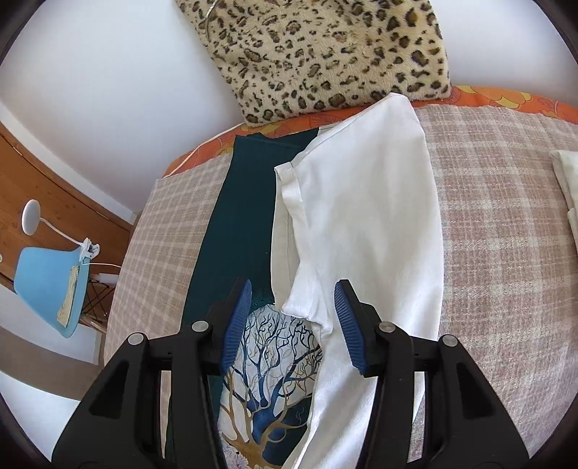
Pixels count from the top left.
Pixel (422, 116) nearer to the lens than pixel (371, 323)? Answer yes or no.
No.

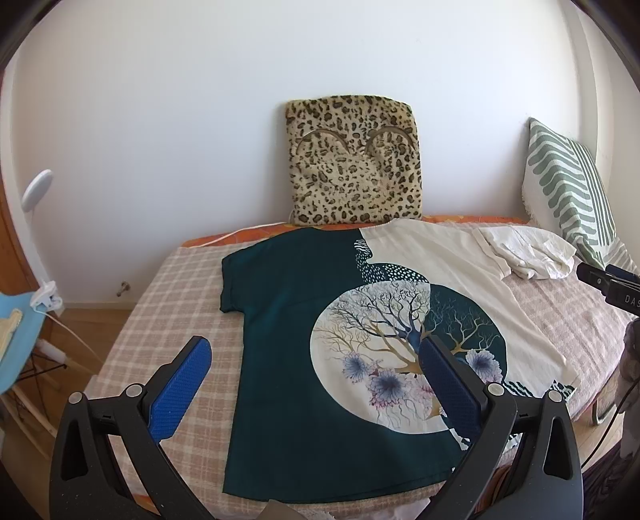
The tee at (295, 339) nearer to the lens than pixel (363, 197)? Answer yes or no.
Yes.

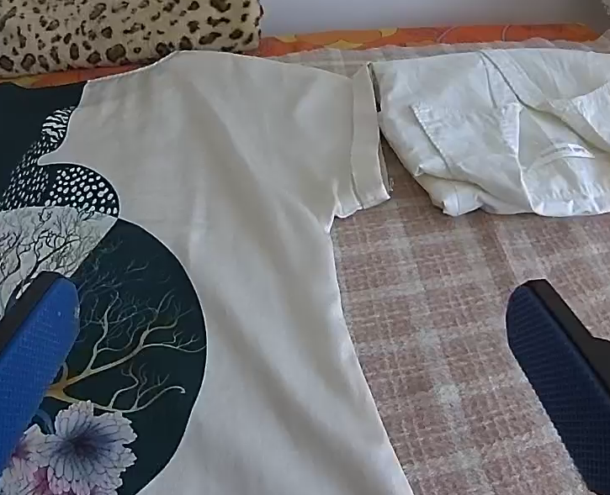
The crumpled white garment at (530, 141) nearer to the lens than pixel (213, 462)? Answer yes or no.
No.

